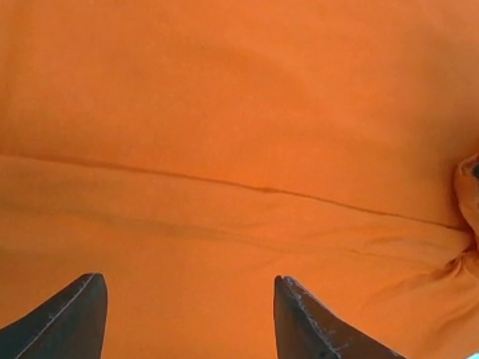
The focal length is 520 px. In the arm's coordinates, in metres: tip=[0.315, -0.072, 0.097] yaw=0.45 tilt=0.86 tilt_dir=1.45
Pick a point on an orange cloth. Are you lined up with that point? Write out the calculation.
Orange cloth: at (191, 88)
Where the gripper would land, going straight down: (88, 230)
Gap right in the image ≈ 0.052 m
Gap up in the image ≈ 0.061 m
Image right, in the arm's axes = (cos(yaw), sin(yaw)) = (cos(0.45), sin(0.45)) = (0.900, 0.435)
Image up, in the arm's axes = (-sin(yaw), cos(yaw)) = (-0.435, 0.900)
Move = gap right · image right + gap up · image up = 0.052 · (0.900, 0.435) + 0.061 · (-0.435, 0.900) = (0.020, 0.078) m
Target = tip + move = (0.315, -0.072) + (0.020, 0.078) = (0.335, 0.006) m
Distance to move = √(0.020² + 0.078²) = 0.081 m
Lined up (within 0.02 m)? 0.081 ≥ 0.02, so no
